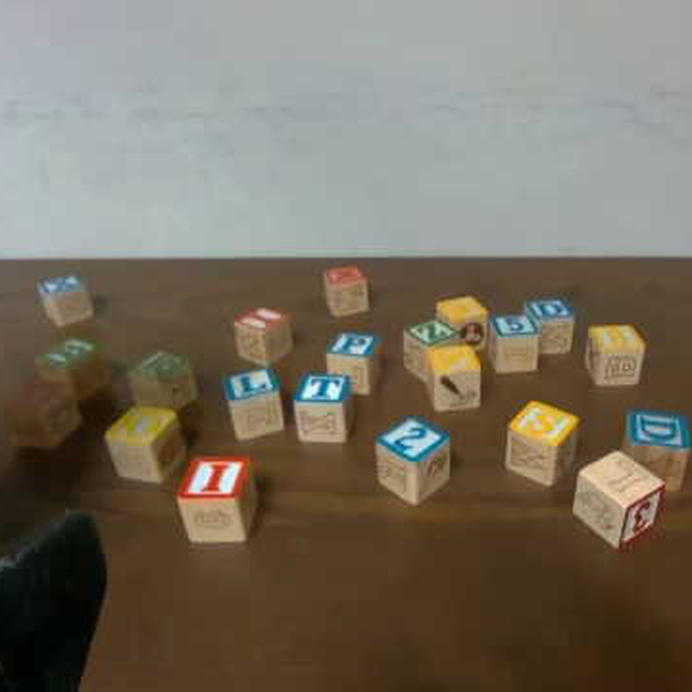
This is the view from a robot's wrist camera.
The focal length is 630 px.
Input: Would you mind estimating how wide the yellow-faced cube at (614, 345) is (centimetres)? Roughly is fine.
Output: The yellow-faced cube at (614, 345) is roughly 4 cm across.
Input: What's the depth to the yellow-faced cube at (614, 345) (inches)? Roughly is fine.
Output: In this image, the depth of the yellow-faced cube at (614, 345) is roughly 16 in.
